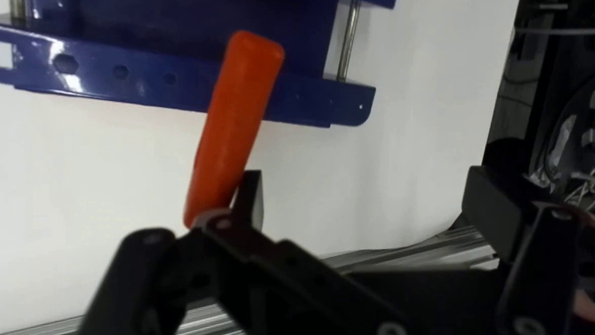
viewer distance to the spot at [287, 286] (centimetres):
8.1
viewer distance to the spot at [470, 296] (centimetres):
8.3
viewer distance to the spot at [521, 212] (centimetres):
11.5
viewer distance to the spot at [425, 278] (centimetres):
8.8
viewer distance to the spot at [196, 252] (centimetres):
10.5
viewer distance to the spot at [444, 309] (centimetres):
7.9
